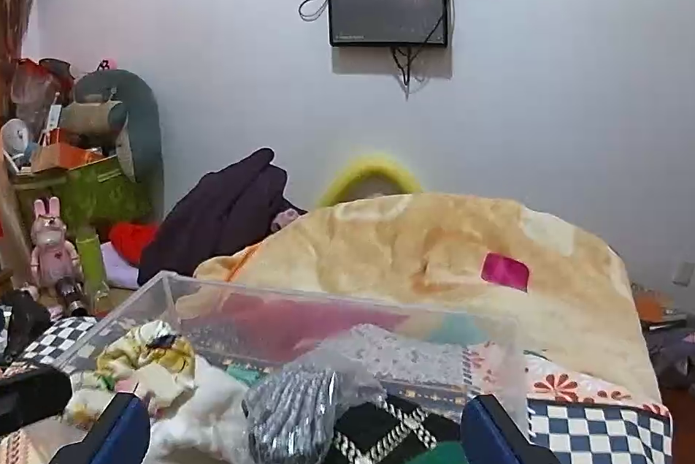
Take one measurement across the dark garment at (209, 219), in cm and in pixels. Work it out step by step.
Real span ≈ 38.6 cm
Edges: (140, 254), (287, 180)
Span in the image = √((287 - 140)² + (254 - 180)²) = 165 px
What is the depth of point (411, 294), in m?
0.707
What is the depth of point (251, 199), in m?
0.988
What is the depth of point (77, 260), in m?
1.083
